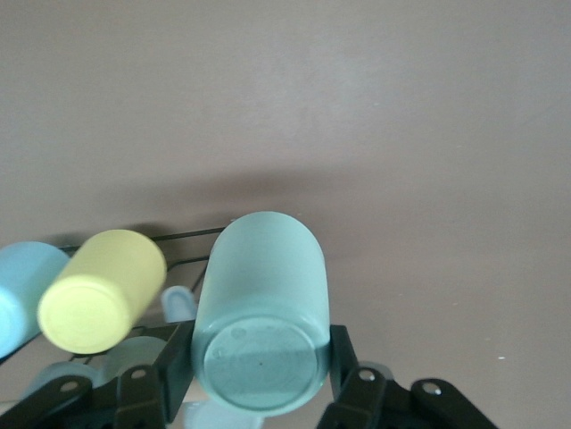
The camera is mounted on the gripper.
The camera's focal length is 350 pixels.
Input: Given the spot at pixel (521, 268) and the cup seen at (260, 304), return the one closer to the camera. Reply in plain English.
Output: The cup seen at (260, 304) is closer to the camera.
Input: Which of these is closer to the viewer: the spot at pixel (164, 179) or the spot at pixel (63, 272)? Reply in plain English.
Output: The spot at pixel (63, 272), I think.
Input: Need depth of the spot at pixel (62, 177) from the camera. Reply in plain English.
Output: The camera is 35.6 cm from the spot at pixel (62, 177).
